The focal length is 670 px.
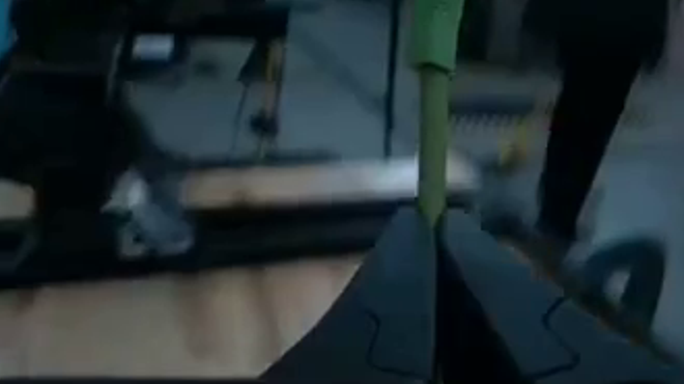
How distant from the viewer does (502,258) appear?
0.086 meters

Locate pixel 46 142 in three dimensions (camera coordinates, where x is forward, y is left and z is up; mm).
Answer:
(461, 200, 35)

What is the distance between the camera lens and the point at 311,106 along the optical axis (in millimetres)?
3402

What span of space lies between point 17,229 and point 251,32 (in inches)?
16.86

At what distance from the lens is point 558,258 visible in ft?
1.786

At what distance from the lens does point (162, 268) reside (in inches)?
20.11

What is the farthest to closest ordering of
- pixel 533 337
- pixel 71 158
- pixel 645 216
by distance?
pixel 645 216, pixel 71 158, pixel 533 337

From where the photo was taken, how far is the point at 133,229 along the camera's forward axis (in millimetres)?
513

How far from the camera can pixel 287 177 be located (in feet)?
2.194

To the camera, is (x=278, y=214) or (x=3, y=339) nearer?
(x=3, y=339)

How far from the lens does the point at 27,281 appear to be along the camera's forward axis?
486 mm

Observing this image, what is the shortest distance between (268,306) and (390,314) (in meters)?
0.426

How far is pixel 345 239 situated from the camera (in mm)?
559

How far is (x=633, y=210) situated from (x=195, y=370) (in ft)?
8.103

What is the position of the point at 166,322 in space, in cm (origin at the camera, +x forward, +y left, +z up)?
(46.1, 11.6, -8.5)

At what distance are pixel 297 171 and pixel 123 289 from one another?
244 mm

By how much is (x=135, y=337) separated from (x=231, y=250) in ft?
0.353

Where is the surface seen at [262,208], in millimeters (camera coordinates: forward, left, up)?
(591, 69, -13)

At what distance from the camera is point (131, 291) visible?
0.488 meters

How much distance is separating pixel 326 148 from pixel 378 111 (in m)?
0.569

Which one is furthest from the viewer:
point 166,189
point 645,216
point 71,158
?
point 645,216

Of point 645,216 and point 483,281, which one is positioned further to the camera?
point 645,216
